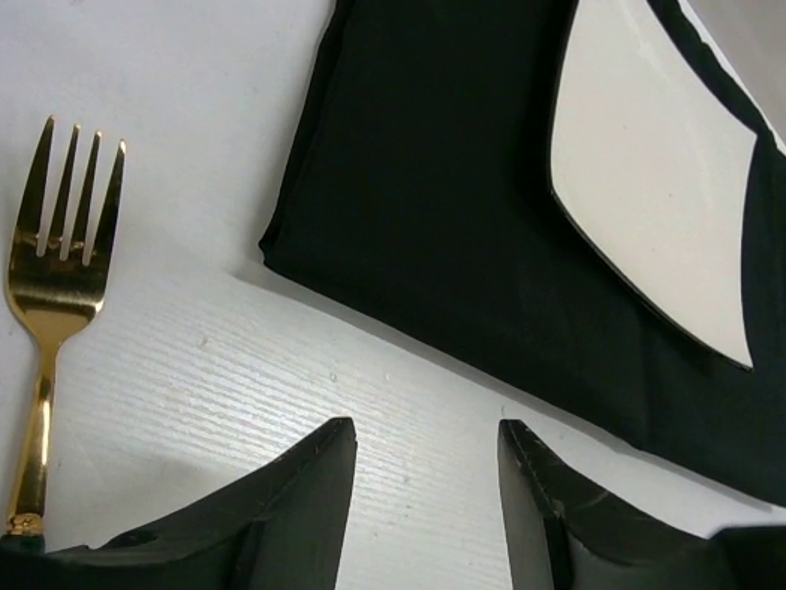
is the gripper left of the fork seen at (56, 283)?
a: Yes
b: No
b: No
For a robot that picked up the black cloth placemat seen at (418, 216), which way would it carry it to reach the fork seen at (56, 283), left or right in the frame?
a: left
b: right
a: left
